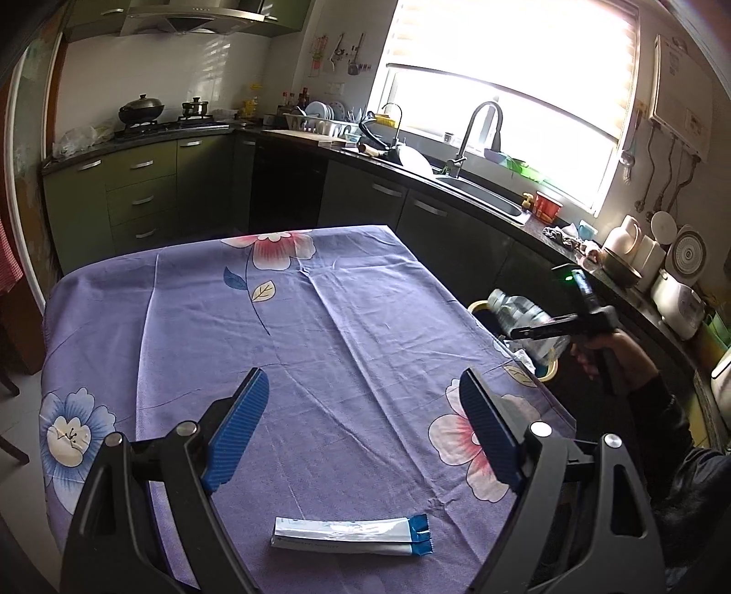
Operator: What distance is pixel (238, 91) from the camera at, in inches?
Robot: Around 63.9 in.
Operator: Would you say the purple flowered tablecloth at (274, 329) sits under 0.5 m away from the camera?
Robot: Yep.
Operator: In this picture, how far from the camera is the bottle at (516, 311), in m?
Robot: Depth: 0.458 m.
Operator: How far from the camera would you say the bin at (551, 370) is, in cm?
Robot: Estimated at 43.9 cm.
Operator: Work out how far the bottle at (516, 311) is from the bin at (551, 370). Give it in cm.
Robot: ~14.2 cm
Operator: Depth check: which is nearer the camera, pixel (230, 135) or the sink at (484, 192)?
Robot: The sink at (484, 192) is closer.
